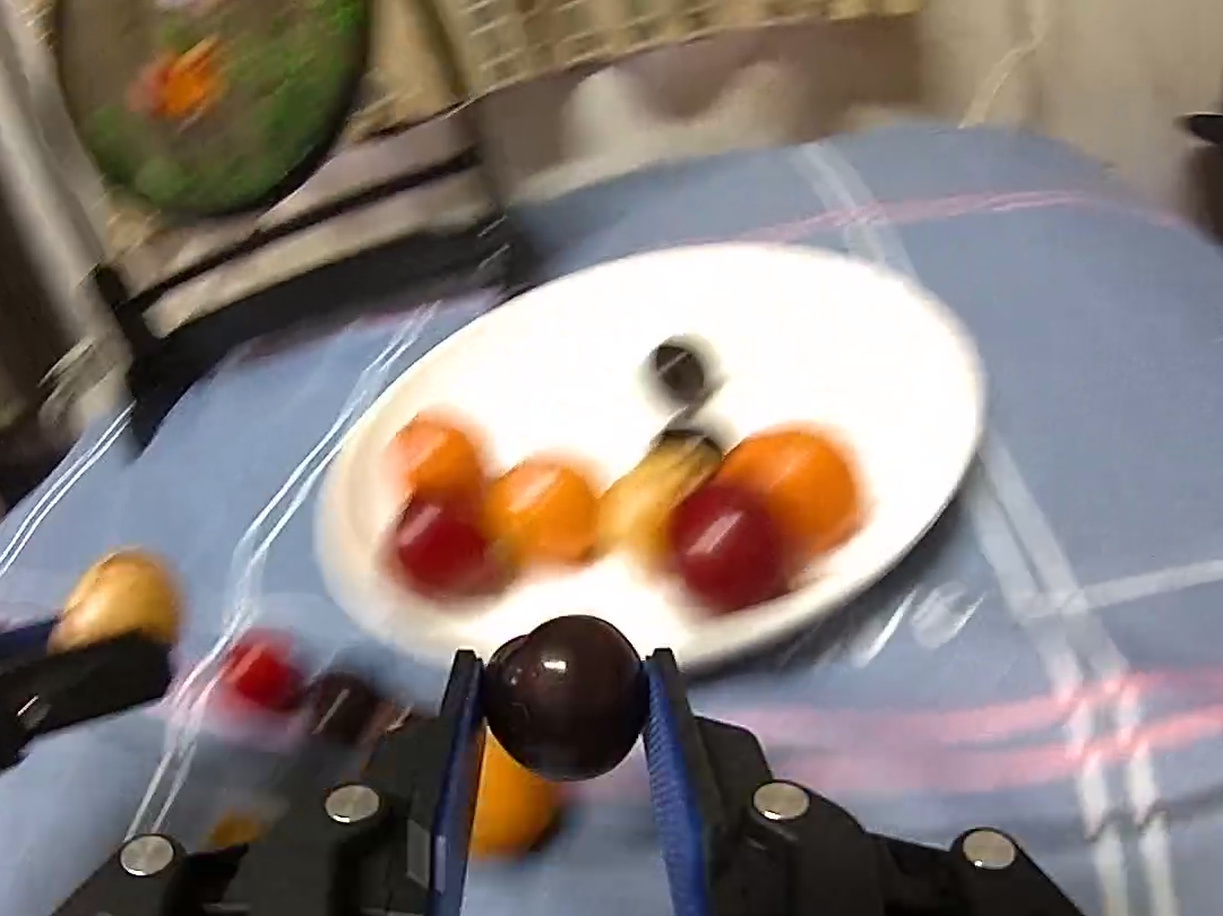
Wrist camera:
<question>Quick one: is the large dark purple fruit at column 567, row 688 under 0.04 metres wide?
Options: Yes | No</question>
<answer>Yes</answer>
